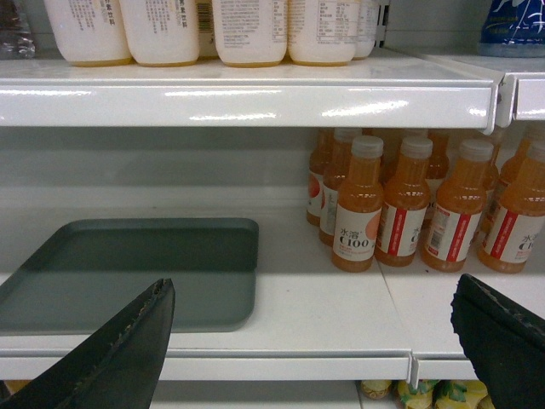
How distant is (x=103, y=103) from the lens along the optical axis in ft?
0.785

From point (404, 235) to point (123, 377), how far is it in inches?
18.61

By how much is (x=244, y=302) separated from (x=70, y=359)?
39.3 centimetres

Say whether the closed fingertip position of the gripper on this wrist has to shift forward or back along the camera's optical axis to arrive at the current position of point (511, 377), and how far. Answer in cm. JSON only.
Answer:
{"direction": "back", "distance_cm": 2.4}

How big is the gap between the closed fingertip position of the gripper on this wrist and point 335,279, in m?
0.411

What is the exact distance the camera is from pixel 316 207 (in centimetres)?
60.1

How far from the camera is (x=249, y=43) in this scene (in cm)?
29.1

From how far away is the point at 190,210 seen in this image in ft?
2.181

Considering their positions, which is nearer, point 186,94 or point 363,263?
point 186,94

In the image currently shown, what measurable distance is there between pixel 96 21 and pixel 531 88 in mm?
353

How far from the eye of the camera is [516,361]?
0.249 feet

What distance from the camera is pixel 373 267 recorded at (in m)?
0.524

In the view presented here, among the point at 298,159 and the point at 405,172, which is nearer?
the point at 405,172

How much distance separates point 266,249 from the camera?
556 millimetres

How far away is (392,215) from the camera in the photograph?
488 millimetres

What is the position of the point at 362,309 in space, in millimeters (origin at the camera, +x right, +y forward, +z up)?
(108, 447, -131)

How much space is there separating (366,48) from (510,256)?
37.1 cm

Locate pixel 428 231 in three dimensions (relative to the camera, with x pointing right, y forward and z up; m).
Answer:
(0.238, 0.546, -0.034)

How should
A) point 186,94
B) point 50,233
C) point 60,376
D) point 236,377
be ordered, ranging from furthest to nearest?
point 50,233 → point 236,377 → point 186,94 → point 60,376

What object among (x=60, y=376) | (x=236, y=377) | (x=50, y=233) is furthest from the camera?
(x=50, y=233)

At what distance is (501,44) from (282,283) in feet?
1.349

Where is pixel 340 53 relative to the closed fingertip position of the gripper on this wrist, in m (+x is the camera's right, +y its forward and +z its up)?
(0.045, 0.202, 0.163)

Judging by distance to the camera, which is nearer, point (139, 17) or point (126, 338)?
point (126, 338)

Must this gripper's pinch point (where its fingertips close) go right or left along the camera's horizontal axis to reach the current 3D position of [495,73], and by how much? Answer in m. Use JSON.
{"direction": "right", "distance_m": 0.156}

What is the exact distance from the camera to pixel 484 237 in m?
0.524

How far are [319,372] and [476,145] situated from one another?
1.137 ft

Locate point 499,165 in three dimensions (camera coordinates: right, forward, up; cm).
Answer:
(33.6, 52.1, 6.8)
